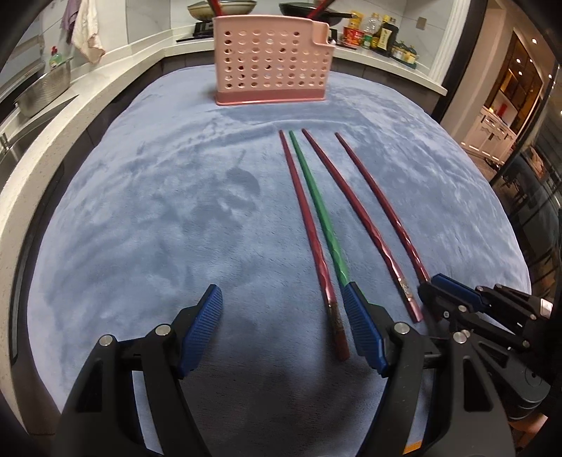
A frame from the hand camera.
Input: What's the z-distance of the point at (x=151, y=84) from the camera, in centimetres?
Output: Roughly 38.1 centimetres from the viewpoint.
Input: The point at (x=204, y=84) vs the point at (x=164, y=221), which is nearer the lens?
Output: Going with the point at (x=164, y=221).
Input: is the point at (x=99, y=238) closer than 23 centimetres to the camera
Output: yep
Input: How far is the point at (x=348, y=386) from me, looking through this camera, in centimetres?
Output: Depth: 11.0 centimetres.
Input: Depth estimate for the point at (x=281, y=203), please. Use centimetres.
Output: The point at (x=281, y=203) sits about 18.4 centimetres away.
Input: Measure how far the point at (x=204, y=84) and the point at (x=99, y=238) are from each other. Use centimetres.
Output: I'd say 35.8 centimetres.
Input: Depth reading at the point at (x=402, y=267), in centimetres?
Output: 16.2 centimetres.
